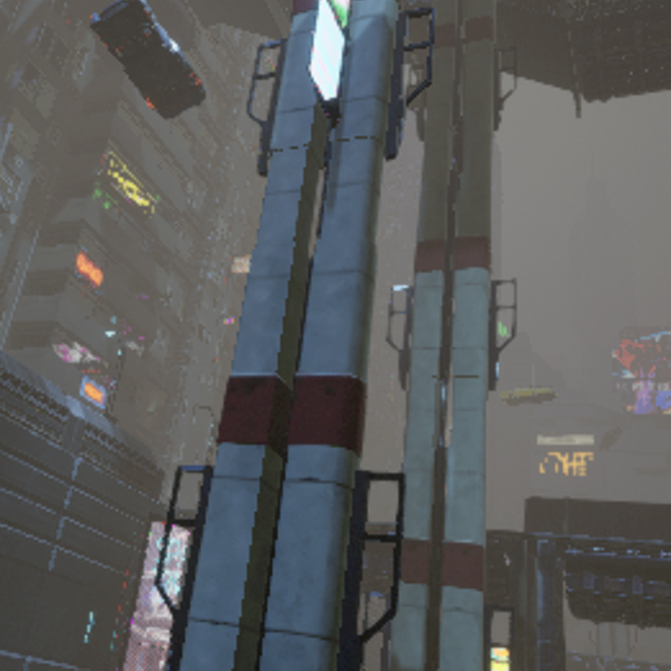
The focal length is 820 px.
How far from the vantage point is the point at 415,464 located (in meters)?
23.0

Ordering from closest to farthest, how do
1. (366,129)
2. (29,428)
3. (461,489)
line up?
1. (366,129)
2. (461,489)
3. (29,428)

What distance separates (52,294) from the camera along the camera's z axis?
41.2 metres

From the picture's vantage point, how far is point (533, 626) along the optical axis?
2993 centimetres

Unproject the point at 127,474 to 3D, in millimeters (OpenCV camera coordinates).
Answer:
(-7815, 5072, 29988)

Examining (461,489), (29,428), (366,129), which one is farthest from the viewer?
(29,428)

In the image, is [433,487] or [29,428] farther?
[29,428]

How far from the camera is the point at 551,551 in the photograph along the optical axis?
28249 millimetres

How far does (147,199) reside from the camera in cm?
4786

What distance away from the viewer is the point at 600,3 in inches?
1174

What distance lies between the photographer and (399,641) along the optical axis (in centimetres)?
2121

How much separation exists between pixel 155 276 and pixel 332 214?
120 ft

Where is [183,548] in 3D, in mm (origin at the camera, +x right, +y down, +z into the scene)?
(-6092, 8248, 32224)

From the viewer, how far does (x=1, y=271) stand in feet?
125

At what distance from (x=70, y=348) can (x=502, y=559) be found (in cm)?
2391

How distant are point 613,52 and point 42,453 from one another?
23817 millimetres

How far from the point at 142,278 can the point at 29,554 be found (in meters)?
26.1

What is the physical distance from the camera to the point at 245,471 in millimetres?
12307

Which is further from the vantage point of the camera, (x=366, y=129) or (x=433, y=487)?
(x=433, y=487)

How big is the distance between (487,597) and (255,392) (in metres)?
18.6

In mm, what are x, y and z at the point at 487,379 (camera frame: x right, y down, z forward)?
(4032, 1130, 23937)

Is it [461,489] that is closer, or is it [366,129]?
[366,129]

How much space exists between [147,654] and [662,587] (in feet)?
56.6
